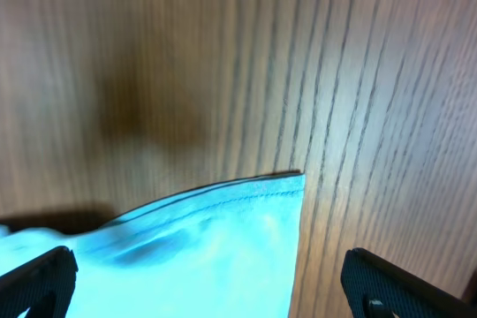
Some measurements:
(1) Looking at the gripper, is the fabric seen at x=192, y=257 off to its left or its right? Return JSON.
Solution: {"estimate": "left"}
(2) What's the forward offset of the fabric from the fingertips along the tool axis in cm? Return JSON.
Solution: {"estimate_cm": 6.1}
